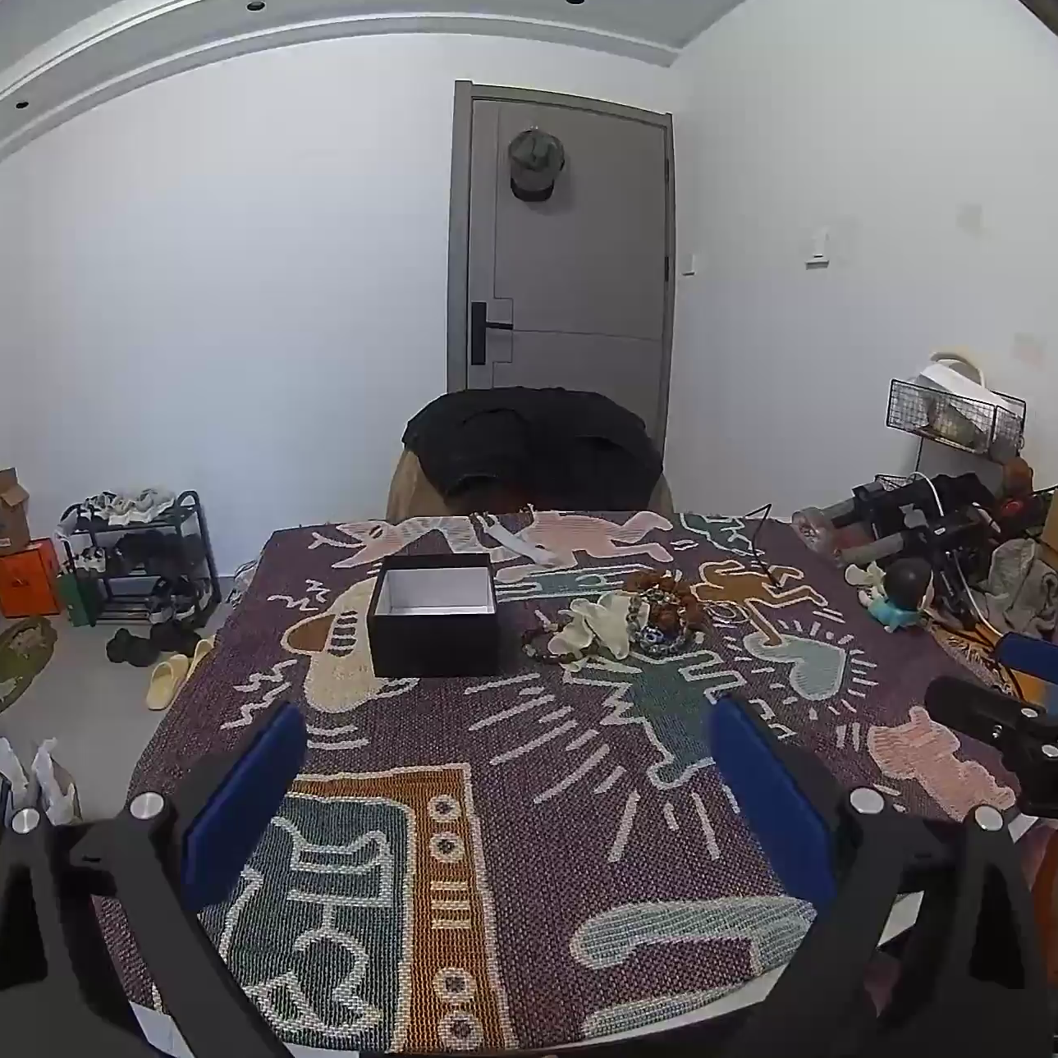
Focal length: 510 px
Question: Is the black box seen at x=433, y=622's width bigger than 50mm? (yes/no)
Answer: yes

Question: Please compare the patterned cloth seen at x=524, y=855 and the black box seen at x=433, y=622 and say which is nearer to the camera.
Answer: the patterned cloth

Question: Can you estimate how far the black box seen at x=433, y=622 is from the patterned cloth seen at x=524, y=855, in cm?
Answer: 19.3cm

